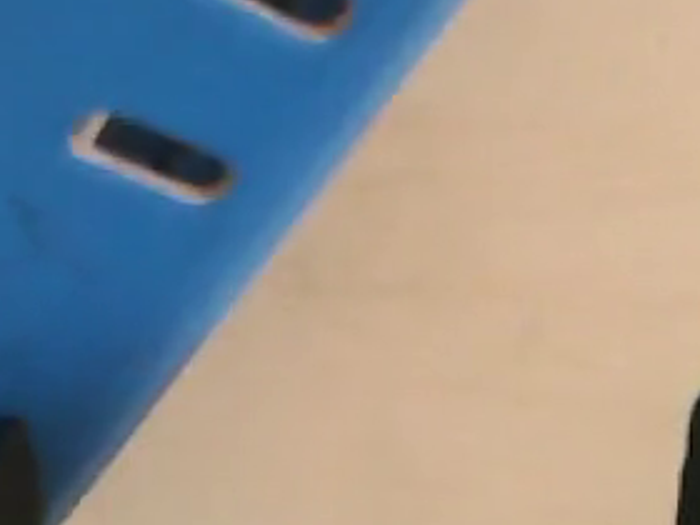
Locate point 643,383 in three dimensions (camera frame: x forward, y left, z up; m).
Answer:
(0.181, -0.043, -0.017)

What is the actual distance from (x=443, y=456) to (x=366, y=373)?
0.017 m

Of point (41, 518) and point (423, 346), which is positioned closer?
point (41, 518)

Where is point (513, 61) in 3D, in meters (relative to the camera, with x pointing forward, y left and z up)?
(0.182, -0.024, 0.030)

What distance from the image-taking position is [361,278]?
0.638ft

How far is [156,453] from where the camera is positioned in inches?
8.32

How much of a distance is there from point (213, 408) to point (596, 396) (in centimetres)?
6.3

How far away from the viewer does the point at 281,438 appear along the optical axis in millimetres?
203

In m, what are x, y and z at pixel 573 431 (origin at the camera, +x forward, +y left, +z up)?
(0.185, -0.033, -0.025)

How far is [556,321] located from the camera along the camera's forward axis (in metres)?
0.184

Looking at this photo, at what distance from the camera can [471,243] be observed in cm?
18.7

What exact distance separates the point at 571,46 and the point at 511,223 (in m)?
0.028

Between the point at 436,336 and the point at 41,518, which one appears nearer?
the point at 41,518

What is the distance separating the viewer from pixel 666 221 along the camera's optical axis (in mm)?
177

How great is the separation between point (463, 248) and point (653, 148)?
32 mm

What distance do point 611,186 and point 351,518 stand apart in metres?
0.067

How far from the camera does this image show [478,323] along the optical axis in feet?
0.619

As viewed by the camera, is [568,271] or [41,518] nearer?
[41,518]

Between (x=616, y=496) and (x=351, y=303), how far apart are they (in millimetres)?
49

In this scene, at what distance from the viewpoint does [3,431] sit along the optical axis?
114 mm

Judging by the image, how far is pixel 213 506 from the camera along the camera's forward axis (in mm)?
208
